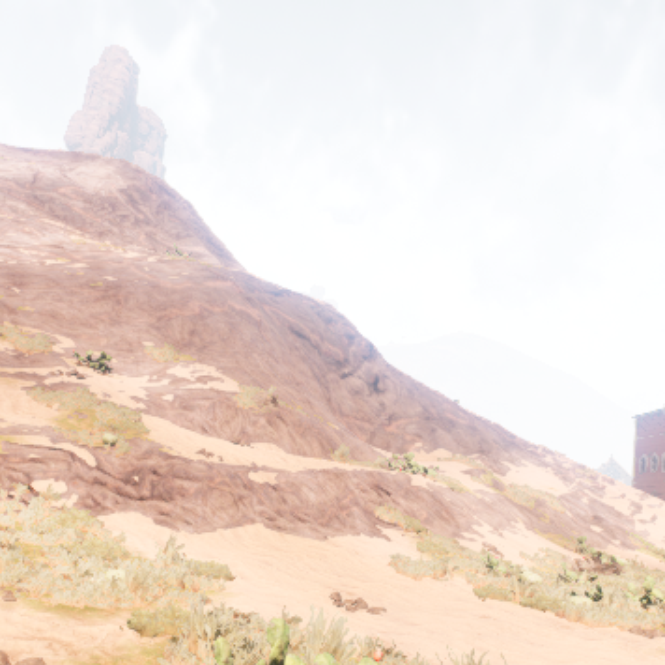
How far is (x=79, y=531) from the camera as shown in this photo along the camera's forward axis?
23.4 feet

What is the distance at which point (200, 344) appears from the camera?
18.5 m

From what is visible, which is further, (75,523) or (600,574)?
(600,574)

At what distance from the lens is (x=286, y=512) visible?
32.6 feet

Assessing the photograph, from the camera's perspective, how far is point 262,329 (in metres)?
22.1

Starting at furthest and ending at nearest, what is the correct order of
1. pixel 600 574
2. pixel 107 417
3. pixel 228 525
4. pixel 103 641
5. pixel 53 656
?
pixel 600 574 > pixel 107 417 > pixel 228 525 > pixel 103 641 > pixel 53 656

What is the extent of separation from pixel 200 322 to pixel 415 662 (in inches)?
651

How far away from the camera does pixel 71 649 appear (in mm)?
3674

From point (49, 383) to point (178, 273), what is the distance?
11.0 m

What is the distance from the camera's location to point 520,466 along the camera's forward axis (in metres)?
26.4

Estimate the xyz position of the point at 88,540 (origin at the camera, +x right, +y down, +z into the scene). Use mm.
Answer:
(-2795, 2404, 6511)

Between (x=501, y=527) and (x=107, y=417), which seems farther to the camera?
(x=501, y=527)

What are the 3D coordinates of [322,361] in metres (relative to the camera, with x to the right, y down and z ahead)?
(-0.48, 1.36, 24.86)

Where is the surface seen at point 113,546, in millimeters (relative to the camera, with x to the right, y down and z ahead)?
(-2433, 2384, 6291)

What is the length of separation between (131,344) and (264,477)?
25.4ft

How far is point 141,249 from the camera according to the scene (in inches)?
1222

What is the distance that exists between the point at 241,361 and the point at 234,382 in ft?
8.95

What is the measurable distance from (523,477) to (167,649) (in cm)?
2356

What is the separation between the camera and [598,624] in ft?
22.0

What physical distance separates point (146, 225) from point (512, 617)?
32.9 metres

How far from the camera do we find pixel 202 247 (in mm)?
36820

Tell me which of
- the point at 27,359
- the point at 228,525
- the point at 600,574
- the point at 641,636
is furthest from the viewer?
the point at 27,359

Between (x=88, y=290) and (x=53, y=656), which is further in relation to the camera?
(x=88, y=290)
